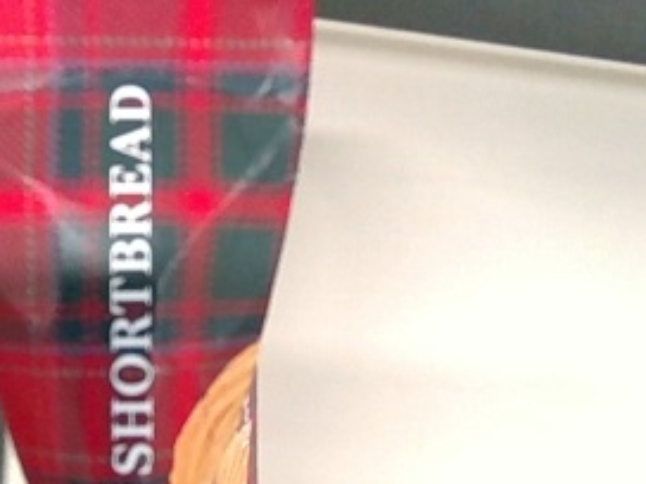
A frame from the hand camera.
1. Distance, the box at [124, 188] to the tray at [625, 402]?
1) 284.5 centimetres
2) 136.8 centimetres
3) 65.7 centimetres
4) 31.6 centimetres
4) 31.6 centimetres
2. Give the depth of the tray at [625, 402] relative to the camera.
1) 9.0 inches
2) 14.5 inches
2) 14.5 inches
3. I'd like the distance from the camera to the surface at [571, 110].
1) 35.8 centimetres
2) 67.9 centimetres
1) 35.8 centimetres
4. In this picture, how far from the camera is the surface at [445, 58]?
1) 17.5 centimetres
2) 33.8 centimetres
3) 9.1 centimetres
2) 33.8 centimetres
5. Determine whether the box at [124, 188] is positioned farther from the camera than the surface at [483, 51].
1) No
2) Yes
1) No
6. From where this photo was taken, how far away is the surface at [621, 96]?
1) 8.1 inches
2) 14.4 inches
2) 14.4 inches
